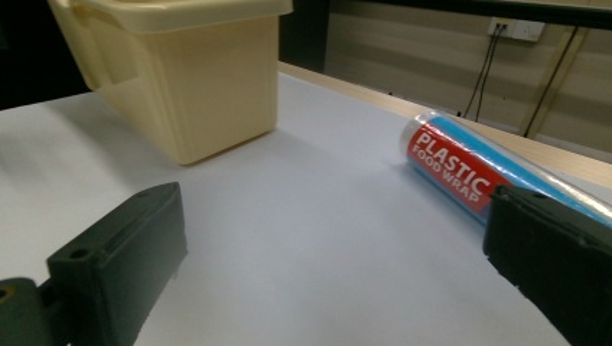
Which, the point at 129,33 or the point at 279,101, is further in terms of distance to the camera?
the point at 279,101

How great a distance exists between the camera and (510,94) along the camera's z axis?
1.283 meters

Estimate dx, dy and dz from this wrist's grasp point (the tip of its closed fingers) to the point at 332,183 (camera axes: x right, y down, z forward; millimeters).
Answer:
(18, 4, 192)

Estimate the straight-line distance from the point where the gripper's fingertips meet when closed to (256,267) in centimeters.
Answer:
13.5

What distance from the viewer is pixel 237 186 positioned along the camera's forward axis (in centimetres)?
30.1

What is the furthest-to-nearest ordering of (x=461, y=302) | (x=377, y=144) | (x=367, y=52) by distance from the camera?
(x=367, y=52)
(x=377, y=144)
(x=461, y=302)

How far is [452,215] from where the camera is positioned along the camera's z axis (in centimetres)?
26.9

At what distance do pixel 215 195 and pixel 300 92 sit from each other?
261 millimetres

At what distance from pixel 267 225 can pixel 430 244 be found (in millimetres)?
130

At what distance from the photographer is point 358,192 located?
0.294m

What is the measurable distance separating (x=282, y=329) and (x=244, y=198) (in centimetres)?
12.8

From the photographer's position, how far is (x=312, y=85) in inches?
20.43

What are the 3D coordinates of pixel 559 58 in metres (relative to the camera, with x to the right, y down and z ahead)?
(0.927, -0.418, 1.137)

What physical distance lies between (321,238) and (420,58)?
141.7 cm

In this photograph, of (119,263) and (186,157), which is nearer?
(119,263)

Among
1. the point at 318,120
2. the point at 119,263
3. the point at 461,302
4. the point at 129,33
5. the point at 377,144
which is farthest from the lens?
the point at 318,120

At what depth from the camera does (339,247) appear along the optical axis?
0.240 metres

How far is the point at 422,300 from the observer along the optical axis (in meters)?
0.203

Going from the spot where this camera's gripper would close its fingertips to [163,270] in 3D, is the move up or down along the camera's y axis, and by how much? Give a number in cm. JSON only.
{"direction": "down", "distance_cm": 1.8}

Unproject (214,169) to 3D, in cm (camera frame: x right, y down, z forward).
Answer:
(-9.4, -0.3, 32.3)

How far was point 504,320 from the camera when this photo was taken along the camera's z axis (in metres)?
0.192

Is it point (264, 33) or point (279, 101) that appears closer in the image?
point (264, 33)

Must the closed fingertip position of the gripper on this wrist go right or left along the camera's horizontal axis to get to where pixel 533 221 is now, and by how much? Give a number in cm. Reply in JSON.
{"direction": "right", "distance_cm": 4.3}

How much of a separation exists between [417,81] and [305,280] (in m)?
1.475

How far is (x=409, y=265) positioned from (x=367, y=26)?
1535 mm

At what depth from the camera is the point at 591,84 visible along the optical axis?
3.696ft

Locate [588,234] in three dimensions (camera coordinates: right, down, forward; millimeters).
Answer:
(56, 12, 62)
